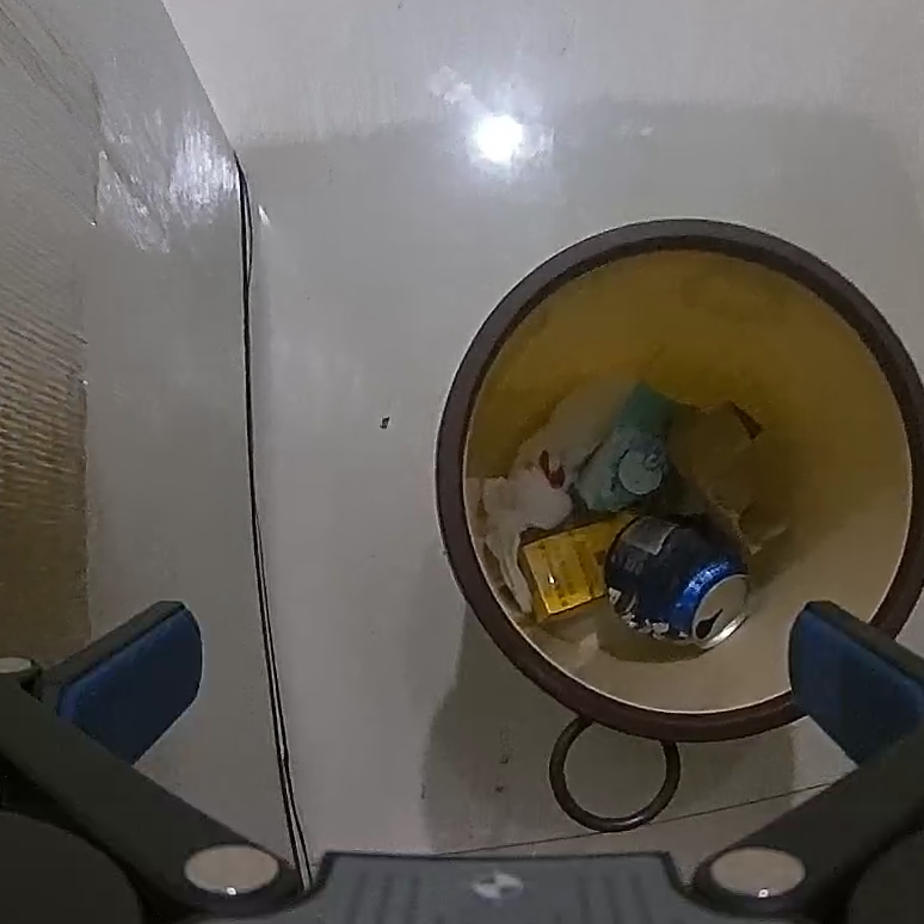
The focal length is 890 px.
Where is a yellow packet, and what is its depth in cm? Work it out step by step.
Position in the image: (564, 574)
Opposite edges: (570, 527), (593, 604)
Size in pixels = √((593 − 570)² + (604 − 527)²) = 80 px
Physical size ≈ 5.6 cm
Depth = focal length × physical size ÷ size in pixels = 890 × 5.6 ÷ 80 = 62.3 cm
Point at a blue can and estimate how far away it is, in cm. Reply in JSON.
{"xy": [673, 578], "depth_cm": 54.3}
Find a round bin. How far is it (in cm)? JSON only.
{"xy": [916, 392], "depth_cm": 41.1}
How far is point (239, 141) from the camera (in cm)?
70.3
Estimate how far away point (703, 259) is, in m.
0.440
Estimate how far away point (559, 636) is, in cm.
61.5
